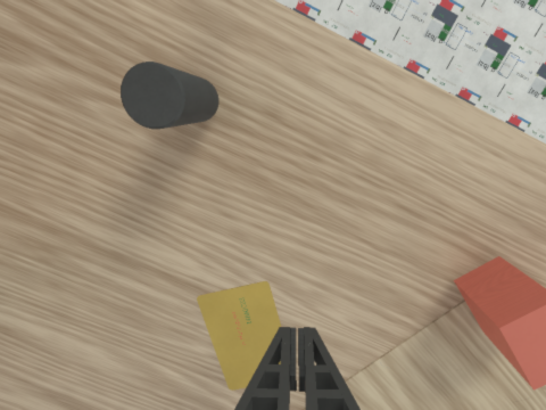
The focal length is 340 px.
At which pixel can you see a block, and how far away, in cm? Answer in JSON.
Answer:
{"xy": [523, 321], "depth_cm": 18.2}

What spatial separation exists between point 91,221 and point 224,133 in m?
0.11

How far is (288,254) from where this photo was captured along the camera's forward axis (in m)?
0.24

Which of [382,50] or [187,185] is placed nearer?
[187,185]

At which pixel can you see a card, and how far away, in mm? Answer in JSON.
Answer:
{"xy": [240, 328], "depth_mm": 253}

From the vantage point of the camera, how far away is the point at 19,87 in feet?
0.70

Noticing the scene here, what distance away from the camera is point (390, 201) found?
22.3 cm

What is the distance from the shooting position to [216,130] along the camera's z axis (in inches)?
8.47

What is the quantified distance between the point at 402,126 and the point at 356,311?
13.3 cm

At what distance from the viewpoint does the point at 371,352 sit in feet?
0.84

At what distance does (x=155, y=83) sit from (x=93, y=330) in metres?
0.21

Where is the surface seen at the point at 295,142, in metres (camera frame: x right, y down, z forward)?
(0.014, -0.039, 0.215)

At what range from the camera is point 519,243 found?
0.746ft

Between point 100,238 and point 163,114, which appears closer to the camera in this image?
point 163,114

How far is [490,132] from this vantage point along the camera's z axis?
0.683 ft

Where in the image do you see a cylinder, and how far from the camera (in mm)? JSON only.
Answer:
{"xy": [166, 96], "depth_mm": 139}

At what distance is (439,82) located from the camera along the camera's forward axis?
3.309ft

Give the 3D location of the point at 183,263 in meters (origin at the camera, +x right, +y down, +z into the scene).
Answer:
(-0.062, 0.041, 0.241)

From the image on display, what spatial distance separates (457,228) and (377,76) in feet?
0.38
